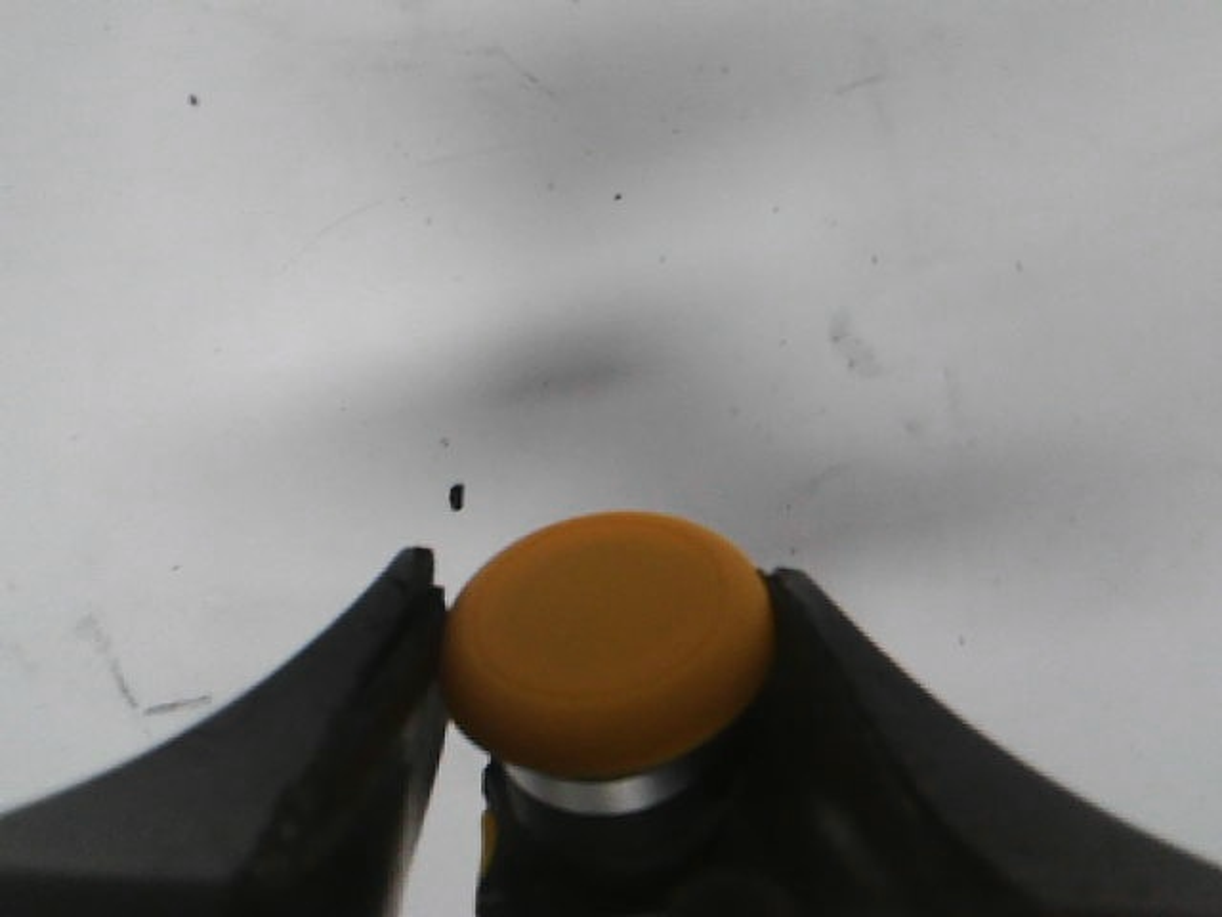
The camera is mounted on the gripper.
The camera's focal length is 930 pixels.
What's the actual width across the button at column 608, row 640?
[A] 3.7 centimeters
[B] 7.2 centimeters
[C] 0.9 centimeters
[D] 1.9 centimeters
[A]
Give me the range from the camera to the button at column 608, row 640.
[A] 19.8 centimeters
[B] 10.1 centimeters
[B]
